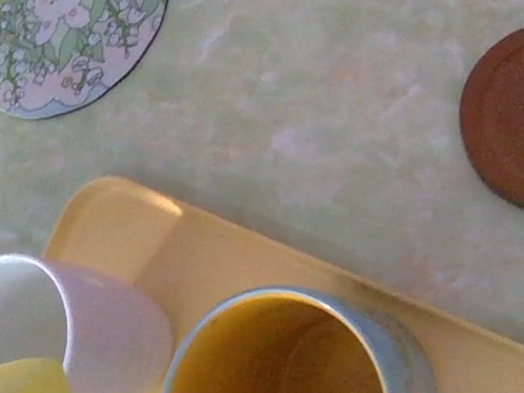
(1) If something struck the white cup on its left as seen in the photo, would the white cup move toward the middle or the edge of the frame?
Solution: The middle
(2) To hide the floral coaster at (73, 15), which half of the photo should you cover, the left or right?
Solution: Left
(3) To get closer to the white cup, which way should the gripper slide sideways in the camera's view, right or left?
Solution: Left
